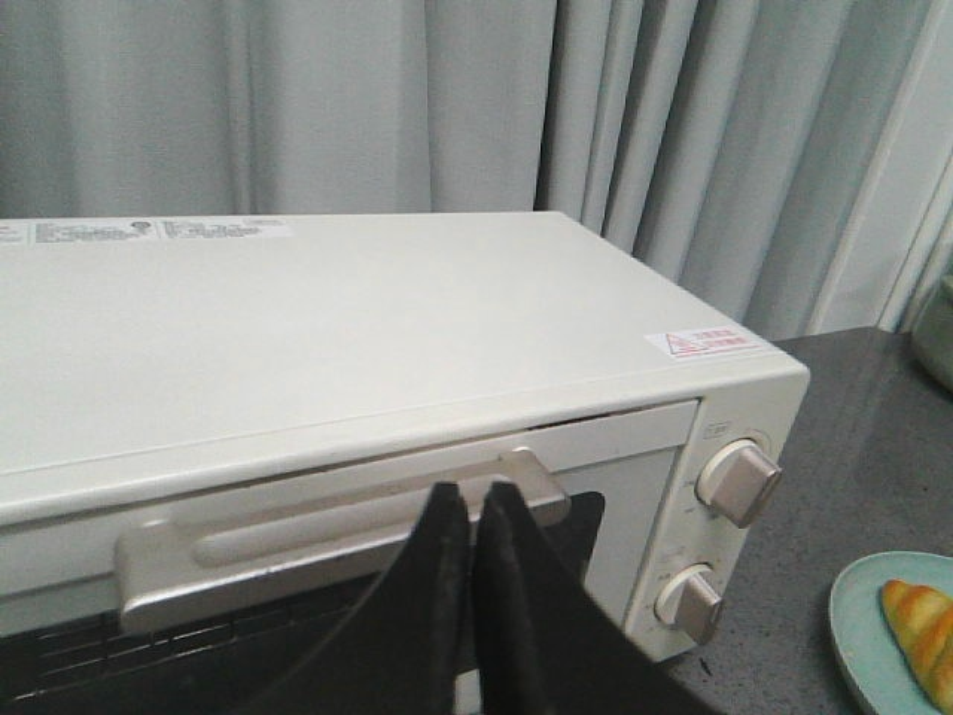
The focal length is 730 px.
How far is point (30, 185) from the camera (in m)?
0.445
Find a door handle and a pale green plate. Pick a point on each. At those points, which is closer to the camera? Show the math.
Door handle: pixel (183, 572), depth ≈ 19.2 cm
Pale green plate: pixel (879, 677), depth ≈ 42.4 cm
Depths: 19.2 < 42.4
Answer: door handle
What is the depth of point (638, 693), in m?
0.063
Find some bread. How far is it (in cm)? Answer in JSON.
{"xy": [918, 611], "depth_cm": 44.0}
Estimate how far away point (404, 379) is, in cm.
25.9
